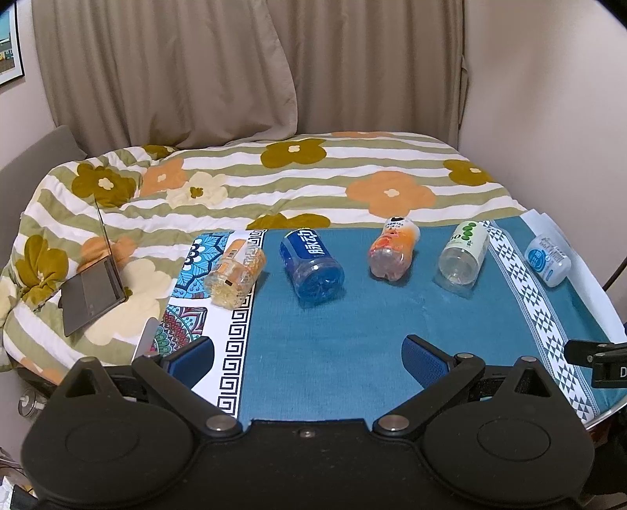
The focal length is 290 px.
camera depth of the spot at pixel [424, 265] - 0.420 m
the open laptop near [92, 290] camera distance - 0.671 m
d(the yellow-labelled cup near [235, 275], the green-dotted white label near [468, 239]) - 0.320 m
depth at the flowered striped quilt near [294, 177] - 0.989 m
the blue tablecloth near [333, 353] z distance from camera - 0.332 m
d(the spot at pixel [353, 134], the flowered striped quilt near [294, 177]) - 0.467 m
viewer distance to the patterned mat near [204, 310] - 0.387 m
